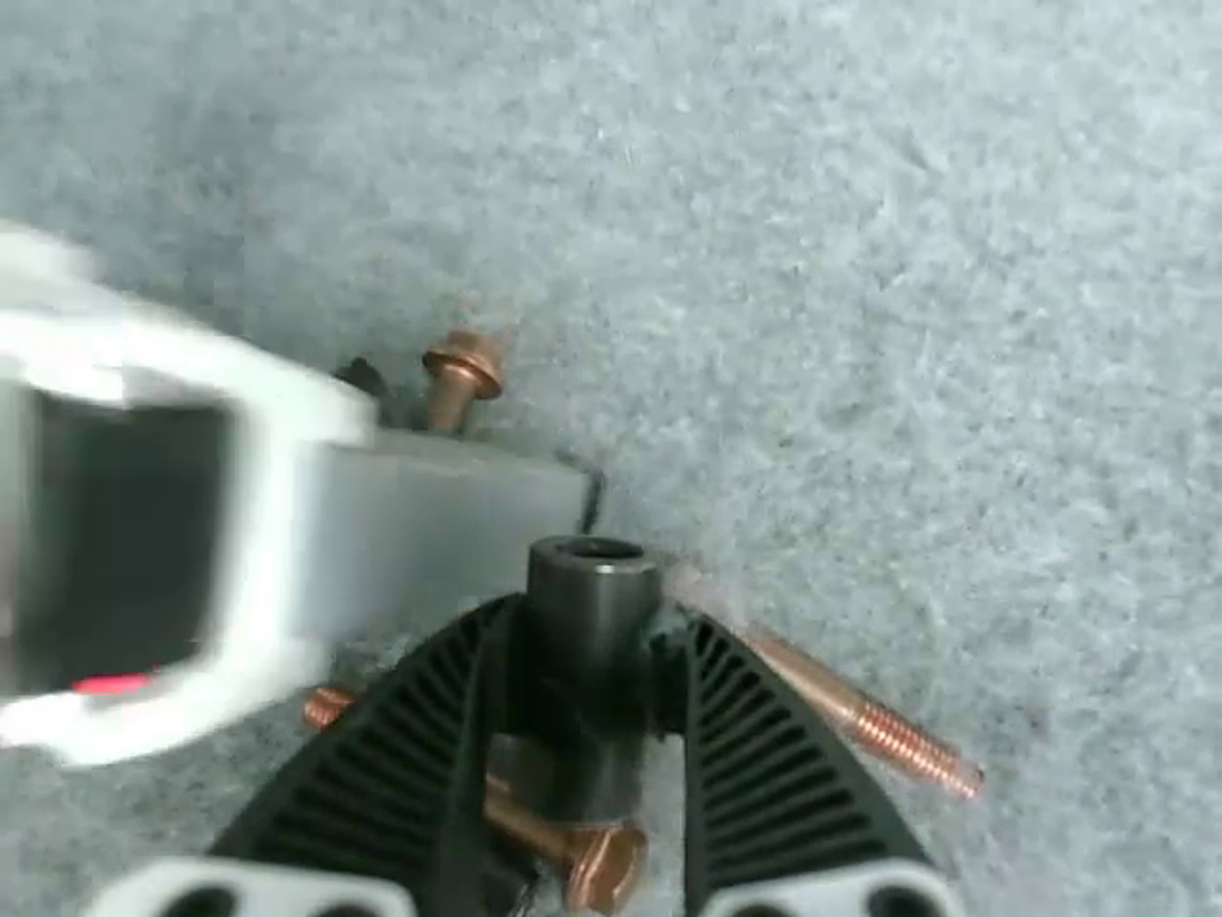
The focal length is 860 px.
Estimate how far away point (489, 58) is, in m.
0.268
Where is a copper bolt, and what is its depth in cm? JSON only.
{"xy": [464, 363], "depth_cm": 19.8}
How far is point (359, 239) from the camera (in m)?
0.232
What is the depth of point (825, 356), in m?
0.213
